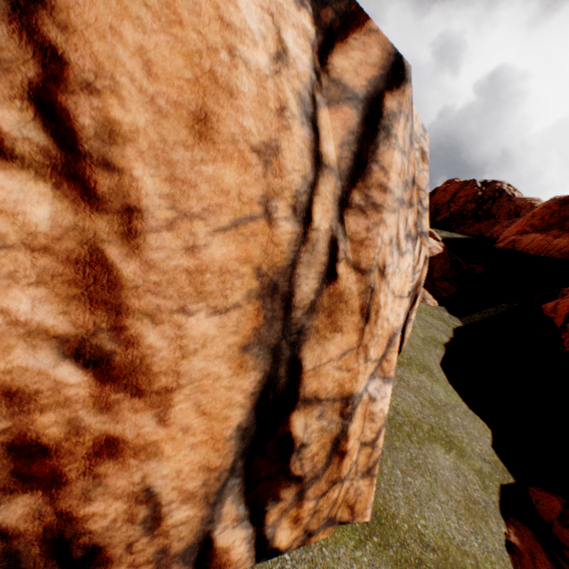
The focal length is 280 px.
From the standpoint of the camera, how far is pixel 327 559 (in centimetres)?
453

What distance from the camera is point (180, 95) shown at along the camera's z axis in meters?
2.43

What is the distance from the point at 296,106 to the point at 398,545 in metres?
7.34

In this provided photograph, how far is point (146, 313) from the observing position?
2.63 meters

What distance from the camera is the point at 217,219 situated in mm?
2807

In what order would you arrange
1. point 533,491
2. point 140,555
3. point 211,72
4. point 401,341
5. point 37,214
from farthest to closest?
point 533,491, point 401,341, point 140,555, point 211,72, point 37,214

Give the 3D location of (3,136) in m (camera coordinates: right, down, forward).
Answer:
(-1.87, -0.98, 1.89)

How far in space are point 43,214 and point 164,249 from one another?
870mm

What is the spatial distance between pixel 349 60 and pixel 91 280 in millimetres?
3929

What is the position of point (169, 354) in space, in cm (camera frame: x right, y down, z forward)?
(-114, 69, 282)

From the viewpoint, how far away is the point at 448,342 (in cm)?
1423

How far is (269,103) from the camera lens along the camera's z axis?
2959 mm

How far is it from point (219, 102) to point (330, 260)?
2.12 meters

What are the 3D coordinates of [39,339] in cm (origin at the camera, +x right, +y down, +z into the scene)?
(-195, 43, 226)

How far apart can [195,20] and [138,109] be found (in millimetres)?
923

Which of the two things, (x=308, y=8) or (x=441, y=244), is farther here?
(x=441, y=244)

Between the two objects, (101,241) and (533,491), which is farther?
(533,491)

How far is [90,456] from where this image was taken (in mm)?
2633

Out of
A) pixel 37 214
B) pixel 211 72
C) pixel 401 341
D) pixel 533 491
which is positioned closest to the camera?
pixel 37 214

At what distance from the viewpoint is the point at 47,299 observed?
2.24 m

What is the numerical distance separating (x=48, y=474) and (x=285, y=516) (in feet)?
10.6

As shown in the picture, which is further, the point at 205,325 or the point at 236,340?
the point at 236,340

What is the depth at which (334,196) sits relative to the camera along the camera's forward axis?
3.73 m
